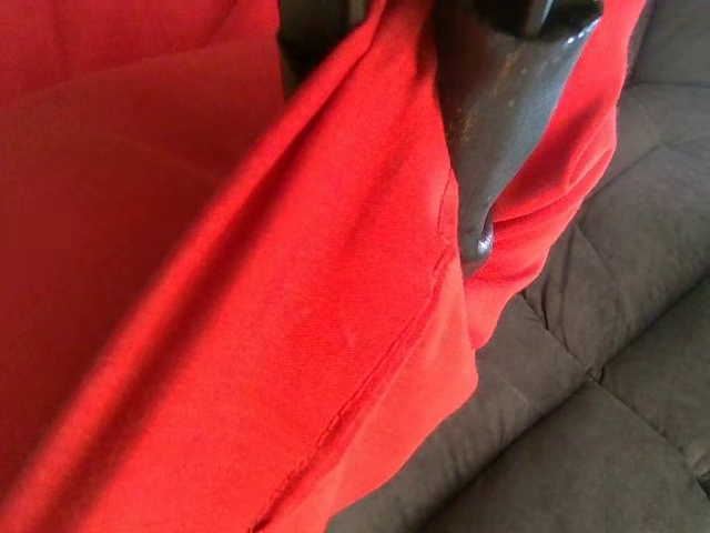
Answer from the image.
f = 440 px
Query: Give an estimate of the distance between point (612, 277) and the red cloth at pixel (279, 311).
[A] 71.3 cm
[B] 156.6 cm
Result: A
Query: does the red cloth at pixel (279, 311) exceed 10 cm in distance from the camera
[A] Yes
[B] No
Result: B
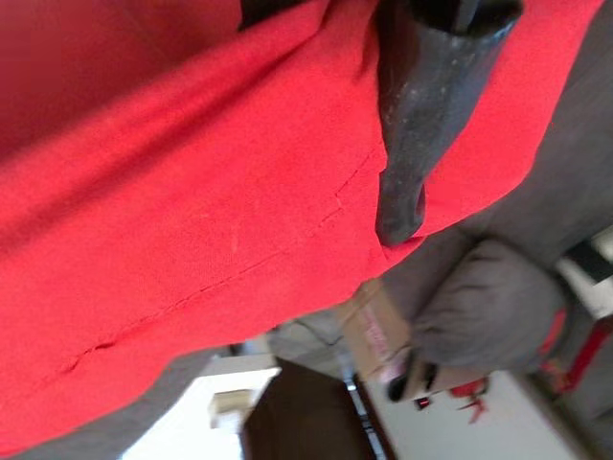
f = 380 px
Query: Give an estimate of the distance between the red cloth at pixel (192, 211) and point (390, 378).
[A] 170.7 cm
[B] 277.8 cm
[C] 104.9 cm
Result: C
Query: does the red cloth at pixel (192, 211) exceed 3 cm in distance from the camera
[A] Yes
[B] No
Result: A
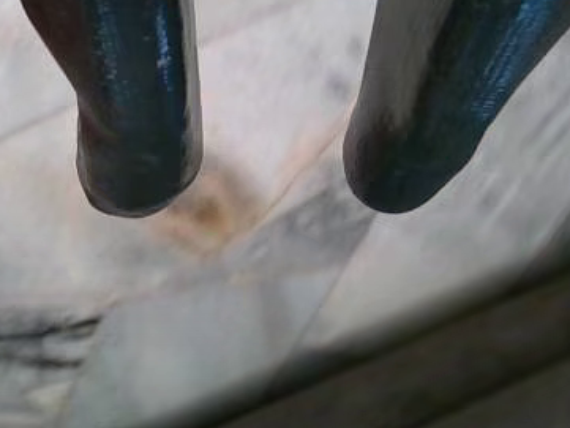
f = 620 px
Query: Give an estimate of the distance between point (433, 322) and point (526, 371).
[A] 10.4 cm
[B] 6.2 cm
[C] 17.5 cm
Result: C
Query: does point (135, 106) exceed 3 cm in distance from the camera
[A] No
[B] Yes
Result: B
